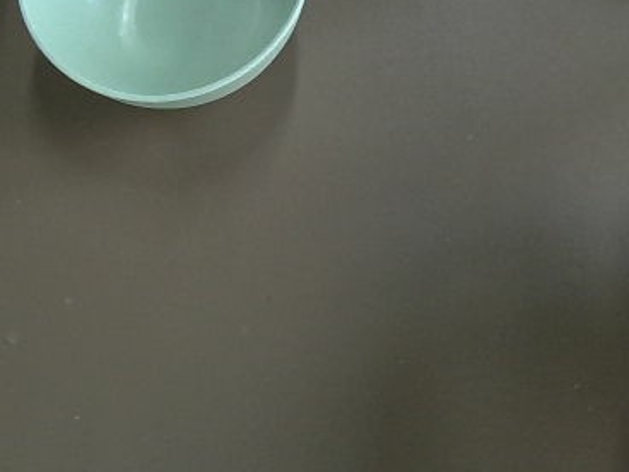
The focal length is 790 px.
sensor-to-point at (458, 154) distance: 14.9 inches
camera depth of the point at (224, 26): 15.3 inches
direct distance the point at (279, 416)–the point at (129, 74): 6.9 inches
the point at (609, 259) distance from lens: 14.4 inches
